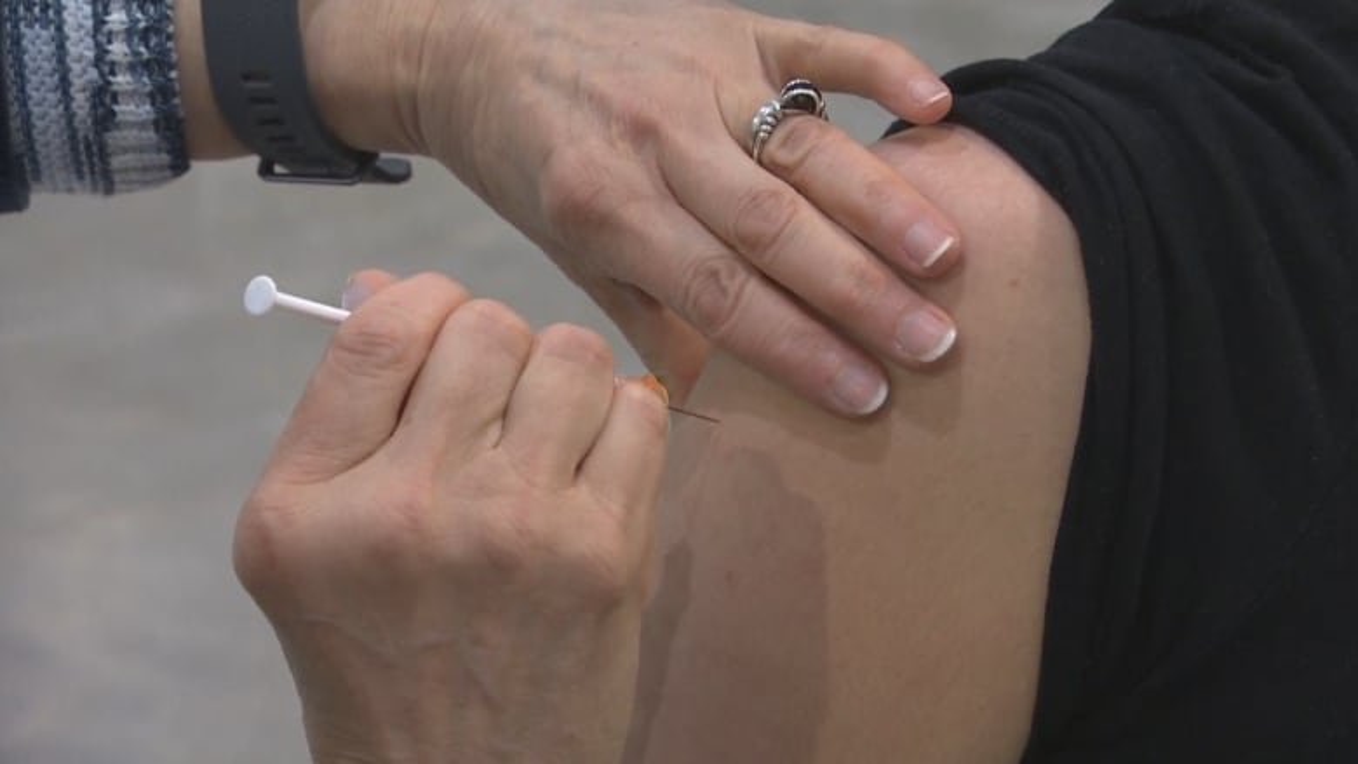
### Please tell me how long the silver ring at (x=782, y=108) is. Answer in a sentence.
It's 2.0 centimeters long.

